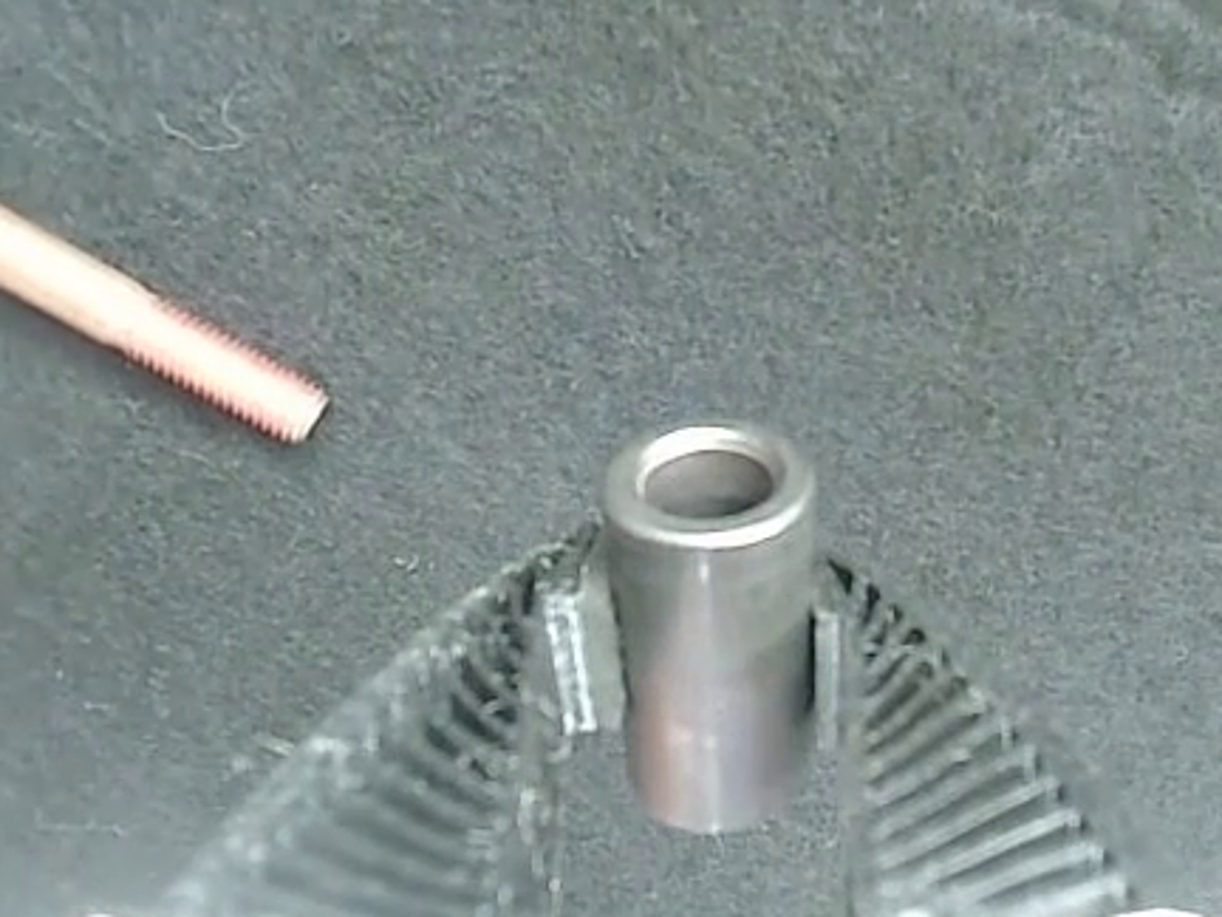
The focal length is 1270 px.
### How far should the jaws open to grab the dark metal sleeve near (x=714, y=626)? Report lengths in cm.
1.8

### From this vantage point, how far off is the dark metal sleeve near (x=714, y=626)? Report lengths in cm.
11.6

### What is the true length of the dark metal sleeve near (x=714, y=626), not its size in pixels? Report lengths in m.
0.041

